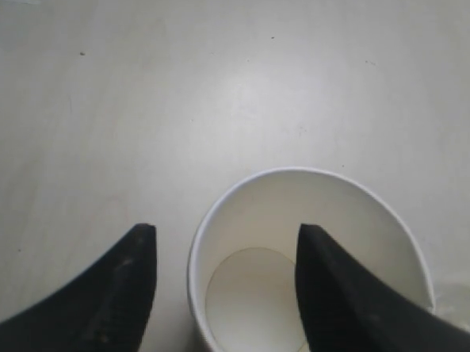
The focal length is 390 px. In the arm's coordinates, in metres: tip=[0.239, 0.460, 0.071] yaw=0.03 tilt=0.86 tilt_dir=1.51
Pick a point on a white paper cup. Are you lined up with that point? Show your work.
White paper cup: pixel (252, 291)
Going straight down, the gripper lands at: (209, 290)
Gap right in the picture ≈ 0.021 m
Gap up in the picture ≈ 0.000 m
Picture right, in the arm's axes = (cos(yaw), sin(yaw)) = (cos(0.03), sin(0.03)) = (1.000, 0.030)
Picture up, in the arm's axes = (-sin(yaw), cos(yaw)) = (-0.030, 1.000)
Move = gap right × picture right + gap up × picture up = 0.021 × (1.000, 0.030) + 0.000 × (-0.030, 1.000) = (0.021, 0.001) m
New position = tip + move = (0.239, 0.460) + (0.021, 0.001) = (0.260, 0.461) m
Distance to move = √(0.021² + 0.001²) = 0.021 m
Lined up (within 0.02 m)? 0.021 ≥ 0.02, so no
